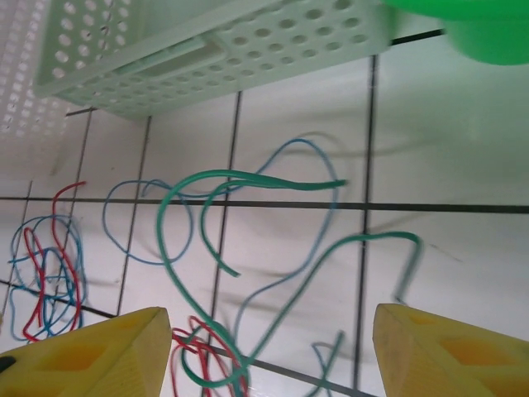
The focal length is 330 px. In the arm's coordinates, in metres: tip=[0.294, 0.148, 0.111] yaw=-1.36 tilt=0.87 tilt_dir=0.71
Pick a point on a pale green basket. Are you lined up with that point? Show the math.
Pale green basket: at (129, 58)
Spot straight below the gripper: (362, 306)
Offset right in the picture ~ -0.096 m
Offset up in the picture ~ 0.139 m
Picture right, in the arm's axes = (cos(yaw), sin(yaw)) = (cos(-1.36), sin(-1.36)) = (0.209, -0.978)
Picture up, in the arm's axes = (-sin(yaw), cos(yaw)) = (0.978, 0.209)
Move = offset right * picture right + offset up * picture up = -0.096 * (0.209, -0.978) + 0.139 * (0.978, 0.209) = (0.116, 0.123) m
Target = tip + move = (0.294, 0.148) + (0.116, 0.123) = (0.410, 0.271) m
Length of the move = sqrt(0.116**2 + 0.123**2) = 0.169 m
Lined up (within 0.02 m)? 0.169 >= 0.02, so no
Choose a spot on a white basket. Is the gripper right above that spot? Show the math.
White basket: at (31, 121)
Spot straight below the gripper: (362, 306)
Offset right in the picture ~ -0.300 m
Offset up in the picture ~ 0.178 m
Picture right, in the arm's axes = (cos(yaw), sin(yaw)) = (cos(-1.36), sin(-1.36)) = (0.209, -0.978)
Picture up, in the arm's axes = (-sin(yaw), cos(yaw)) = (0.978, 0.209)
Move = offset right * picture right + offset up * picture up = -0.300 * (0.209, -0.978) + 0.178 * (0.978, 0.209) = (0.111, 0.331) m
Target = tip + move = (0.294, 0.148) + (0.111, 0.331) = (0.405, 0.479) m
Length of the move = sqrt(0.111**2 + 0.331**2) = 0.349 m
Lined up (within 0.02 m)? 0.349 >= 0.02, so no
